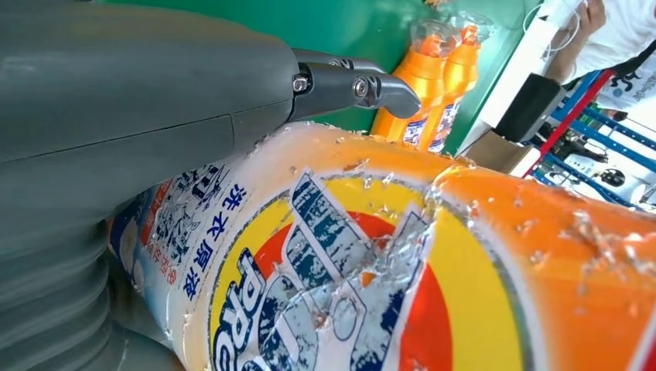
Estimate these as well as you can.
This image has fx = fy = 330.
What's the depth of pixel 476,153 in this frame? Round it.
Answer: roughly 105cm
